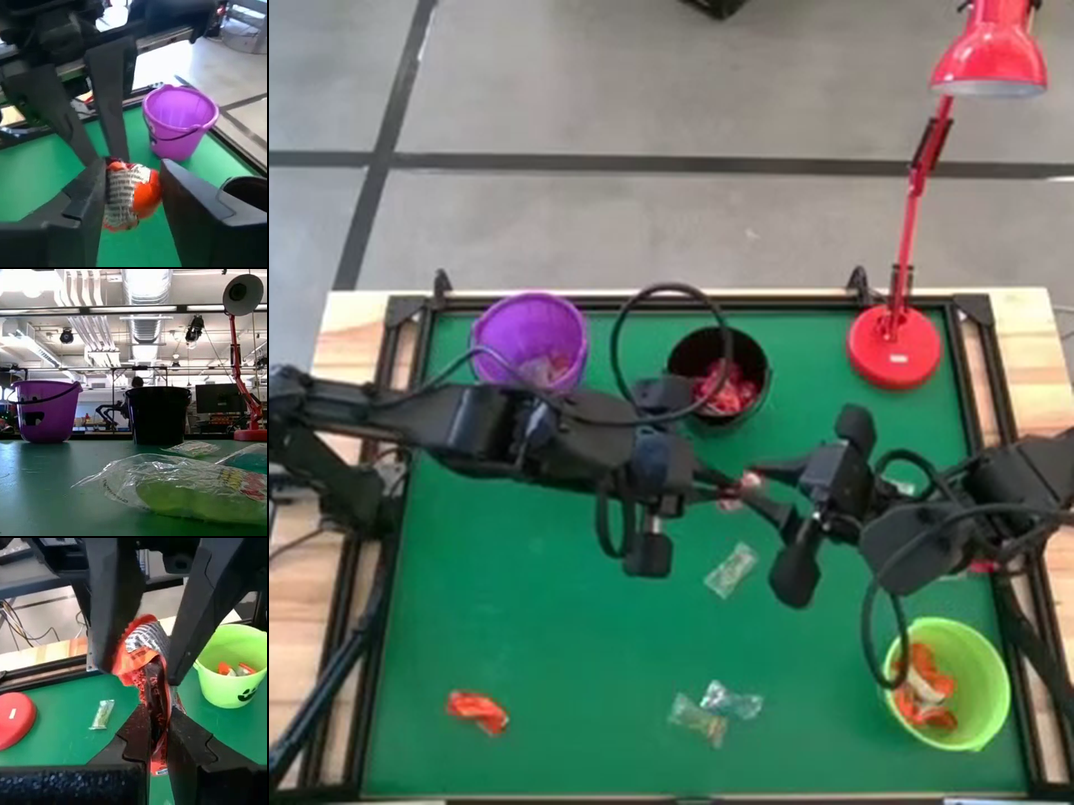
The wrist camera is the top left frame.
In gripper coordinates, the offset from the fingertips to the red candy at (127, 194) is 1 cm to the left, 0 cm down and 1 cm back.
